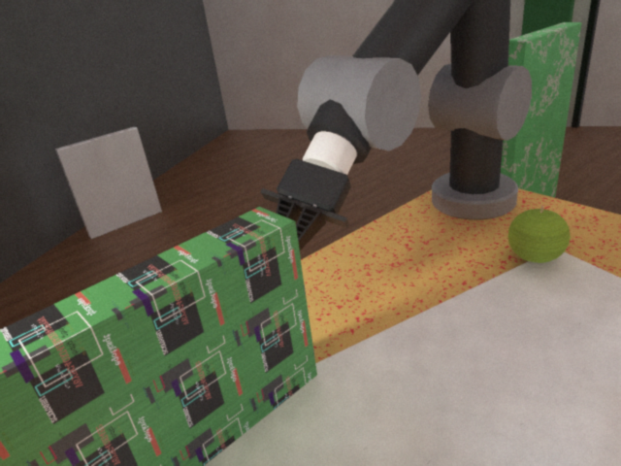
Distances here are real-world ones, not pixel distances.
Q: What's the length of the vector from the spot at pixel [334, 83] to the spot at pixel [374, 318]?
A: 11.7 in
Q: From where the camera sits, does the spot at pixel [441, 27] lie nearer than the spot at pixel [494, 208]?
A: Yep
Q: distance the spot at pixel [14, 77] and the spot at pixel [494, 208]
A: 96.4 in
